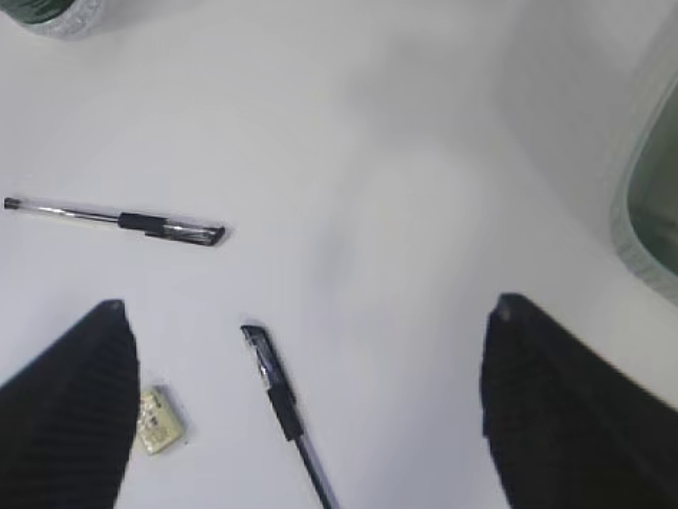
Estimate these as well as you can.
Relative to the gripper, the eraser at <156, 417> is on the left.
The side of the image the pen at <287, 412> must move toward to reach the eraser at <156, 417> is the left.
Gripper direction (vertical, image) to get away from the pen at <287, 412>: up.
